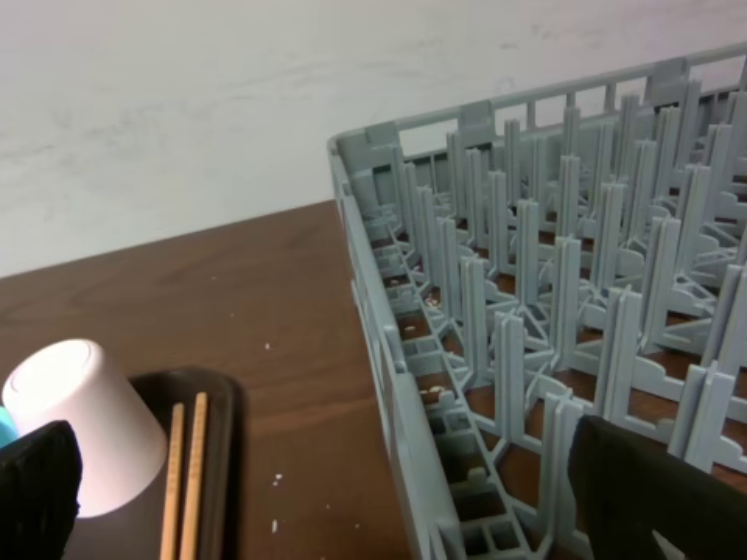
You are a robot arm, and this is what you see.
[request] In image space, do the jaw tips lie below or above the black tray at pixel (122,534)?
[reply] Above
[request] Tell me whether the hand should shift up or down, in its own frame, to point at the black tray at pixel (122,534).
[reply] Down
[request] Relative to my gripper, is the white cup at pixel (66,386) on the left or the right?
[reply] Left
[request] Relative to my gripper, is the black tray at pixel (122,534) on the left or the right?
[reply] Left
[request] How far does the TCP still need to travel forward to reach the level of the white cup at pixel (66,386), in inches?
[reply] About 6 inches
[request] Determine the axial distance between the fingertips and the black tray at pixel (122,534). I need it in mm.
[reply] About 121 millimetres
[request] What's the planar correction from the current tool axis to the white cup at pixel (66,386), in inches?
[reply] Left by 5 inches, down by 4 inches
